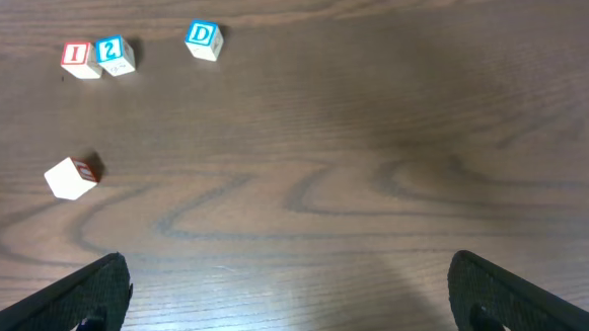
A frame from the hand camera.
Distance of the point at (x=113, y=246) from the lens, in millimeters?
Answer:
340 millimeters
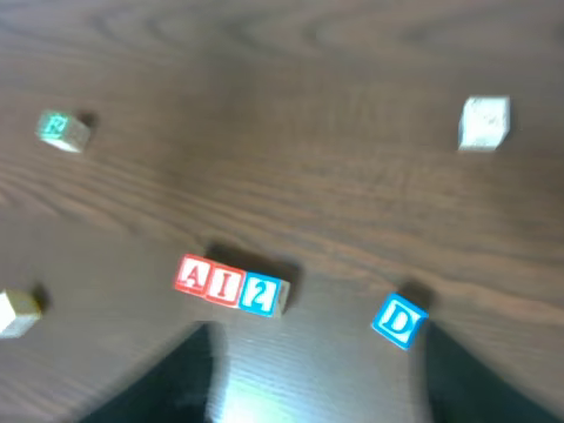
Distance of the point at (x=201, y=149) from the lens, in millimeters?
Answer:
396 millimeters
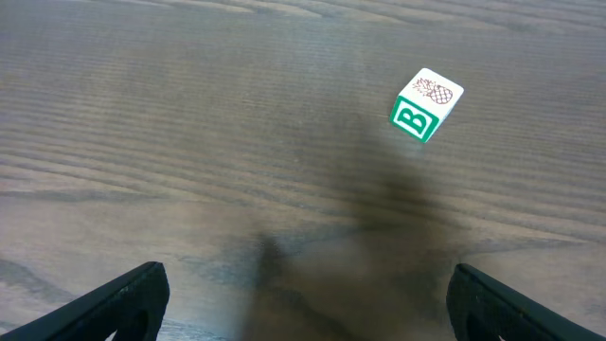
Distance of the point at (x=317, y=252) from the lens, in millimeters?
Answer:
178 millimeters
